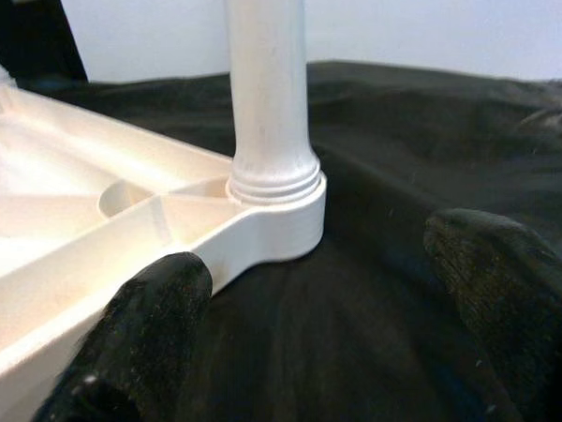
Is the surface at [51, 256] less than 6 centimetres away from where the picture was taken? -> No
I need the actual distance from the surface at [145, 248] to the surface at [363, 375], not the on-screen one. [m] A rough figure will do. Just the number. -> 0.10
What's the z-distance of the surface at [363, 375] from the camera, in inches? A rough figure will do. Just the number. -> 5
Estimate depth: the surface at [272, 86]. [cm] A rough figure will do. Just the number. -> 15
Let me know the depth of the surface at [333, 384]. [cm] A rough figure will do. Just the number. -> 13
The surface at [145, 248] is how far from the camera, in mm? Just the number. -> 161
